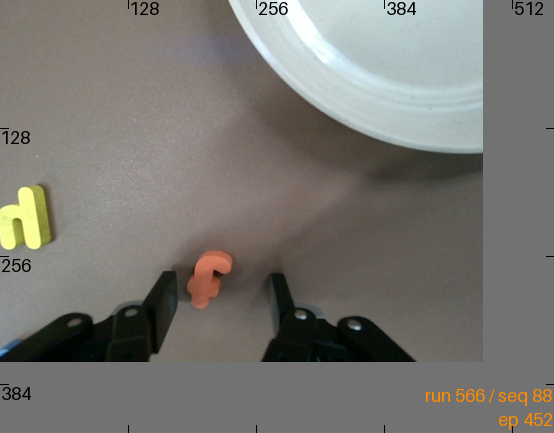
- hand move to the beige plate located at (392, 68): Right 3.0 in, up 4.5 in, back 0.9 in
